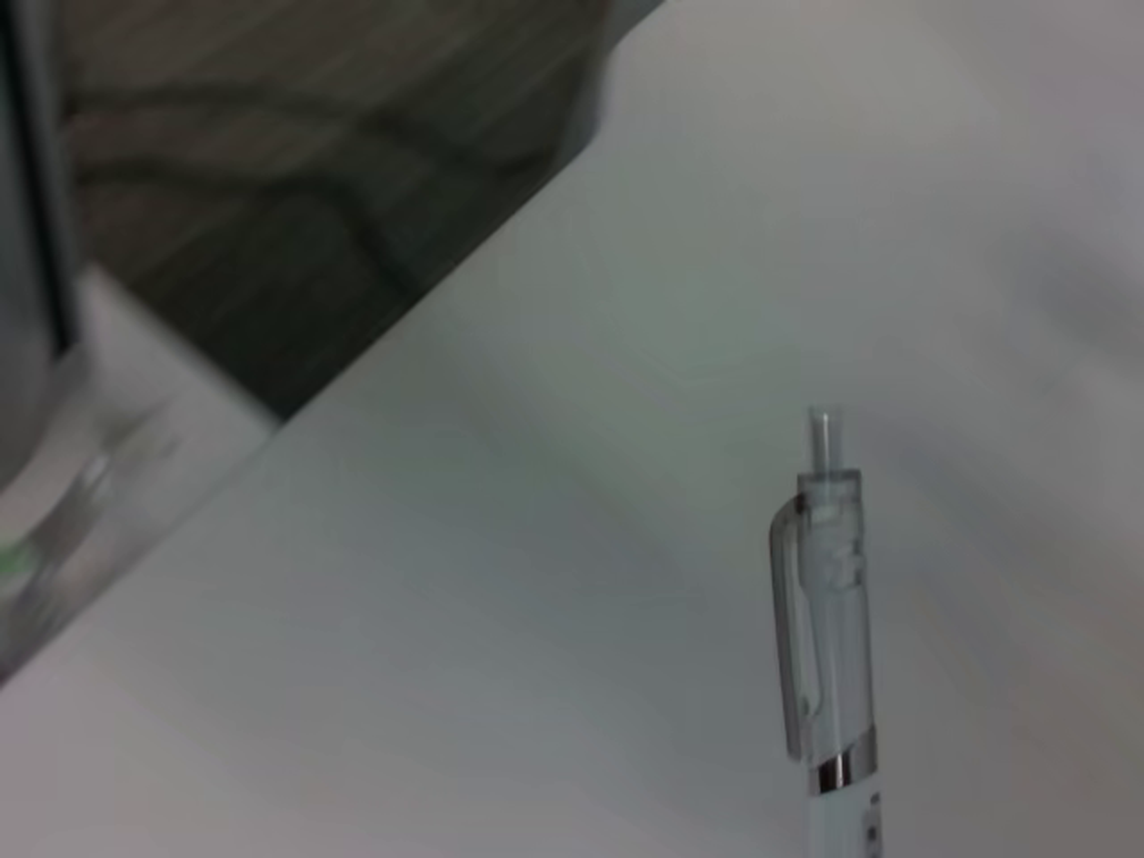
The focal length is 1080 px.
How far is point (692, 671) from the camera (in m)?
0.350
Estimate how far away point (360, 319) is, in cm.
120.5
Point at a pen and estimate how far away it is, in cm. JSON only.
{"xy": [819, 714], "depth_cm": 35.4}
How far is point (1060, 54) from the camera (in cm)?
57.5
